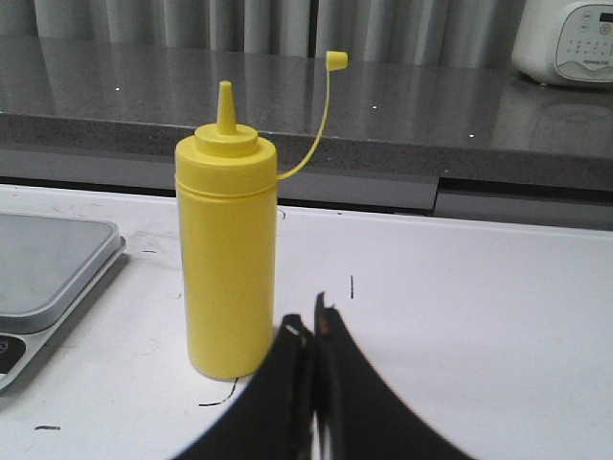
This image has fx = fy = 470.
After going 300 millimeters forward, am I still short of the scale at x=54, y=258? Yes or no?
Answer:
No
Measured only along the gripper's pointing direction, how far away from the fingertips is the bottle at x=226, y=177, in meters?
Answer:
0.160 meters
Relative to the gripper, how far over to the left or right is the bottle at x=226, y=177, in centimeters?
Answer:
4.8 centimeters left
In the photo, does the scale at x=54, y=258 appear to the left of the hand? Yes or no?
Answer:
Yes
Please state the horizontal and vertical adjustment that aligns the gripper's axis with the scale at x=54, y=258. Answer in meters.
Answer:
0.213 meters left; 0.099 meters down
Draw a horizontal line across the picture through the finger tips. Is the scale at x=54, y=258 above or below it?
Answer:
Above
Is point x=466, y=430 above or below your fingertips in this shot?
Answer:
Below
